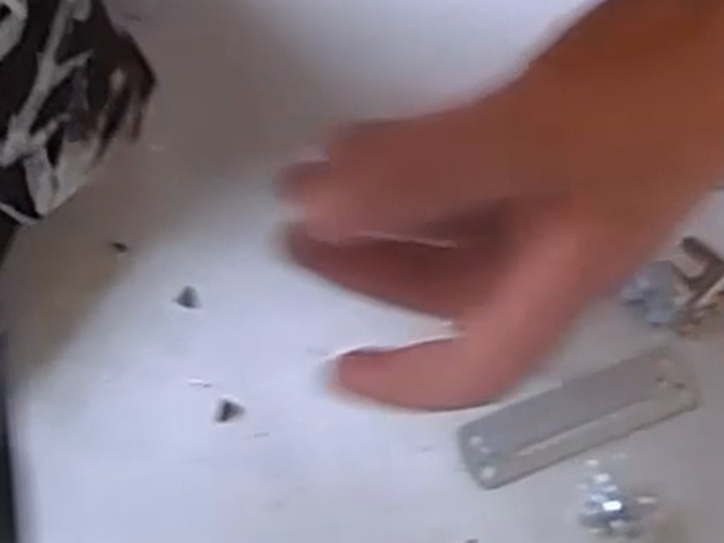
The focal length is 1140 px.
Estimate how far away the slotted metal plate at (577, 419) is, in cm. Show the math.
Endpoints: (461, 462), (690, 371)
True size ~ 9.9 cm
Apparent size = sqrt((690 - 461)**2 + (462 - 371)**2) = 246 px
Depth = focal length * true size / apparent size = 1140 * 9.9 / 246 = 45.9 cm
